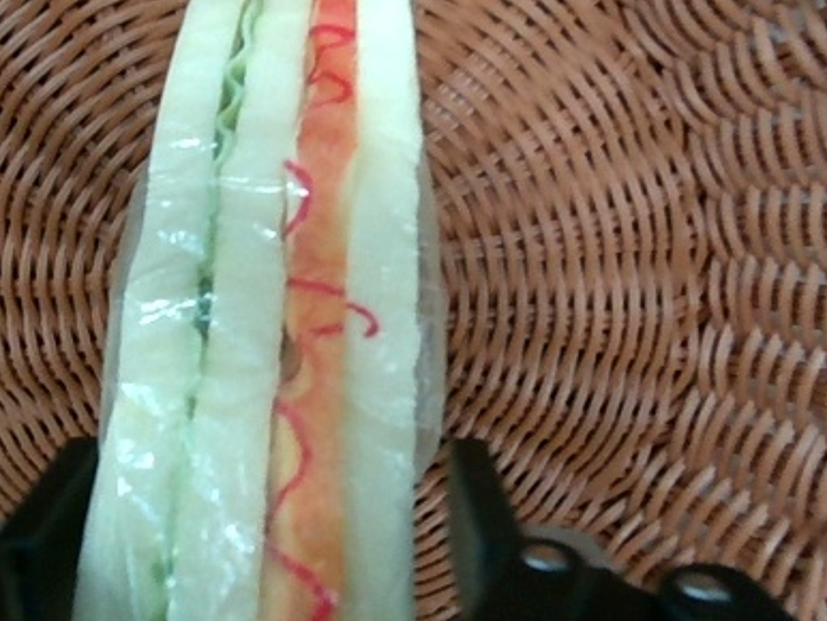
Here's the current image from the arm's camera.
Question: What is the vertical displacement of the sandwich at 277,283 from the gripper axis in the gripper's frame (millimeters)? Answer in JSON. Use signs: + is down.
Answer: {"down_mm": -44}

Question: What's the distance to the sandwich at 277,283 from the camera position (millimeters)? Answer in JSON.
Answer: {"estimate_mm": 136}

